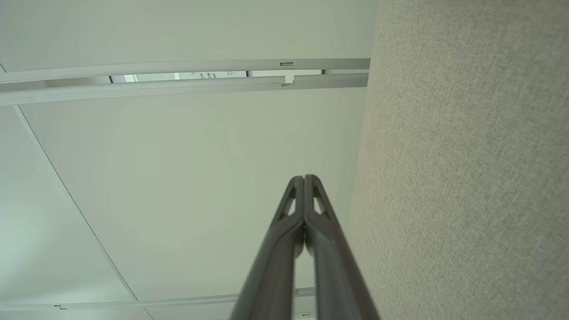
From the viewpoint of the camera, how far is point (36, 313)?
4.272 ft

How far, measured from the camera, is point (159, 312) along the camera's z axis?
4.258 feet

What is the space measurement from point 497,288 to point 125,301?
1.567 metres

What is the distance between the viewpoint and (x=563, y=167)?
0.105 m

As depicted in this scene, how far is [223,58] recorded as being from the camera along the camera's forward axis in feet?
2.191

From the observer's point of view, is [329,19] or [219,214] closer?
[329,19]

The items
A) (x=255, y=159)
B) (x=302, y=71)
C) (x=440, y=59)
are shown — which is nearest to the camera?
(x=440, y=59)

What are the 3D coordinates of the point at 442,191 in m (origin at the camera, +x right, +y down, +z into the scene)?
(0.127, 0.025, 0.192)

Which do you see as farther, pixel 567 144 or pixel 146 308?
pixel 146 308

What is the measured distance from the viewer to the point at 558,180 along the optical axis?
10.8 cm

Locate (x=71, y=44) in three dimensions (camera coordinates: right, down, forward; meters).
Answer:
(-0.541, -0.295, 0.640)

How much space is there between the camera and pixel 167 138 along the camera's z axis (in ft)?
2.549

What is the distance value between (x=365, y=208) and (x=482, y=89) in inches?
10.70

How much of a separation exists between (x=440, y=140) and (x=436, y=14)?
0.101 metres

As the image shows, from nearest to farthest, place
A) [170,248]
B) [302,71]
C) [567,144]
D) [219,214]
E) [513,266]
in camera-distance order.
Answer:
[567,144] < [513,266] < [302,71] < [219,214] < [170,248]

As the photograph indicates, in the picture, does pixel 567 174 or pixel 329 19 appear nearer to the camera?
pixel 567 174

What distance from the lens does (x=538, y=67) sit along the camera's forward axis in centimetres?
11.4

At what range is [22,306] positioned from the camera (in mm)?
1271

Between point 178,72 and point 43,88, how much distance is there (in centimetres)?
38.2

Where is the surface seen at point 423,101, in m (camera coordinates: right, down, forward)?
(0.124, -0.052, 0.214)

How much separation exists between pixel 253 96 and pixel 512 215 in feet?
2.159

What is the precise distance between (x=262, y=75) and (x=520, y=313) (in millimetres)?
666

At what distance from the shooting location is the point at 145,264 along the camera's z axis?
108.9cm
